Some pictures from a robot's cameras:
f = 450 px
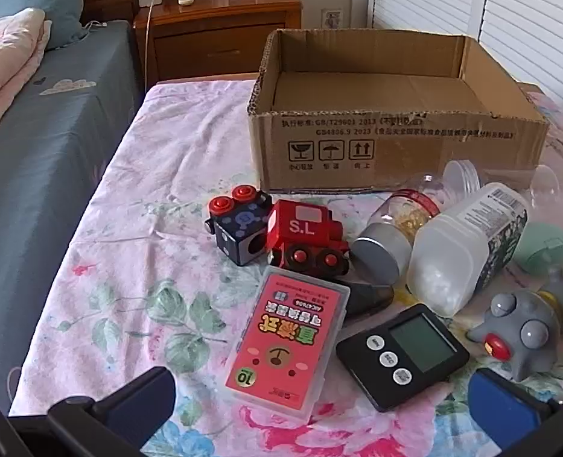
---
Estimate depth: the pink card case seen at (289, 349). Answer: around 9.7 in
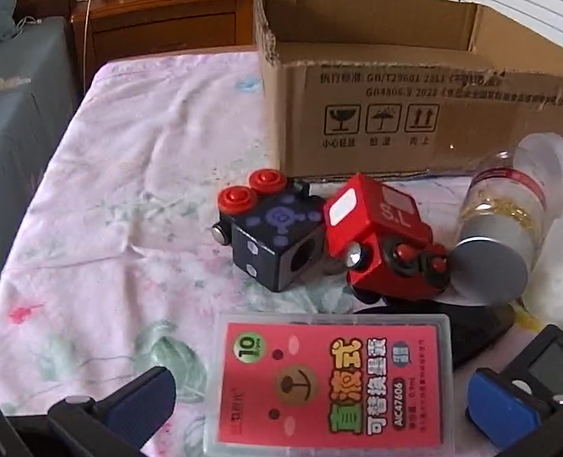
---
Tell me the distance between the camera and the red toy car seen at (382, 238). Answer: around 7.0 in
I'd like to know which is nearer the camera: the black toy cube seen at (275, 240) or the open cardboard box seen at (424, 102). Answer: the black toy cube
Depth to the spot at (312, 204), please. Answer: around 8.4 in
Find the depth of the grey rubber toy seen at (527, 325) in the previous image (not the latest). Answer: around 8.8 in
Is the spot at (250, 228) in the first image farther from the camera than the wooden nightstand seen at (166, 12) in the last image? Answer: no
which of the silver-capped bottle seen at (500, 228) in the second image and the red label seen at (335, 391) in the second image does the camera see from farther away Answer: the silver-capped bottle
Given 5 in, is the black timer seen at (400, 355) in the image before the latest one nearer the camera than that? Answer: no
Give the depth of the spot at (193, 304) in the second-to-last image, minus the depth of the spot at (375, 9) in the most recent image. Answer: -5.0 in
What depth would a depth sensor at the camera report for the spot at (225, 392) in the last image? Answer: around 5.7 in
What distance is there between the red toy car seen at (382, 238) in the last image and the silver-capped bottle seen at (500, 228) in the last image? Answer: around 2.1 in
